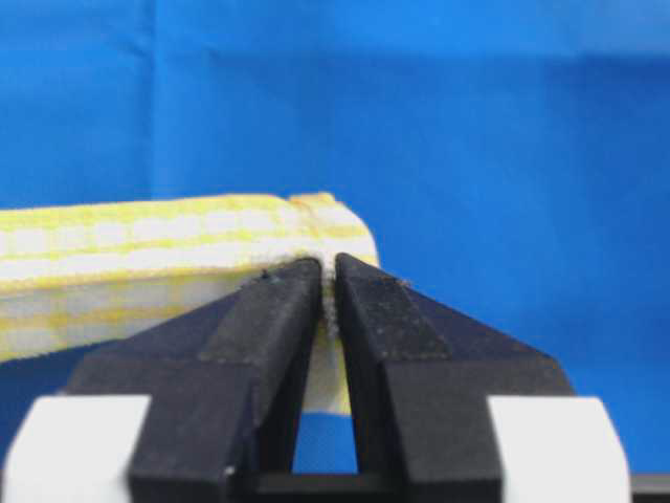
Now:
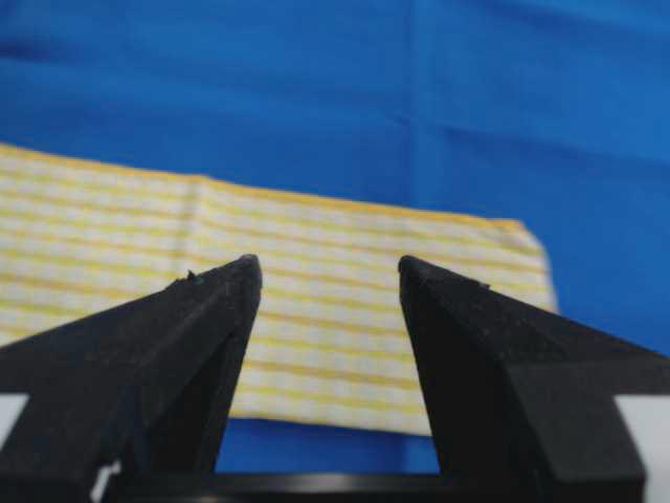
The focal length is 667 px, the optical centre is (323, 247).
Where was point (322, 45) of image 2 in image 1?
out of view
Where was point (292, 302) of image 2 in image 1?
out of view
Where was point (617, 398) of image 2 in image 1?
on the gripper
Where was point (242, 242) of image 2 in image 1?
out of view
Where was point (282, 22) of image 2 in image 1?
out of view
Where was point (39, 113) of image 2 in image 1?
out of view
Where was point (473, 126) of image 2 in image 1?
[254, 44]
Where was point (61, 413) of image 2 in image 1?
on the gripper
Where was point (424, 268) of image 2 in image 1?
on the gripper
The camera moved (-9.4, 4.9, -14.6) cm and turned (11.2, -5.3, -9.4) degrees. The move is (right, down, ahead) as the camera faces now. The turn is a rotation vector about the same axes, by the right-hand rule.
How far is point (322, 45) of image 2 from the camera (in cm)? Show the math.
In image 1: out of view, so can't triangulate
Depth ≈ 47.2 cm
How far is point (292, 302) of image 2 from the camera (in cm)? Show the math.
In image 1: out of view, so can't triangulate
Depth ≈ 34.9 cm
